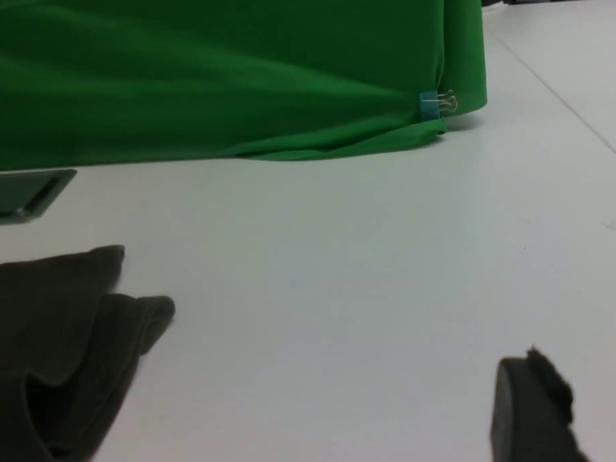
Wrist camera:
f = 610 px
Question: Estimate the camera's range to pixel (452, 77).
Answer: The depth is 65.9 centimetres.

Question: Estimate the camera's range to pixel (422, 248).
Answer: The depth is 49.5 centimetres.

Question: Estimate the camera's range to pixel (61, 325).
Answer: The depth is 41.5 centimetres.

Question: Estimate the camera's range to pixel (226, 154).
Answer: The depth is 69.2 centimetres.

Question: Estimate the camera's range to pixel (44, 359).
Answer: The depth is 39.1 centimetres.

Question: Estimate the camera's range to pixel (475, 289).
Answer: The depth is 44.1 centimetres.

Question: Based on this photo, what's the distance between pixel (44, 359) and pixel (226, 154)?
Answer: Just about 34.9 centimetres.

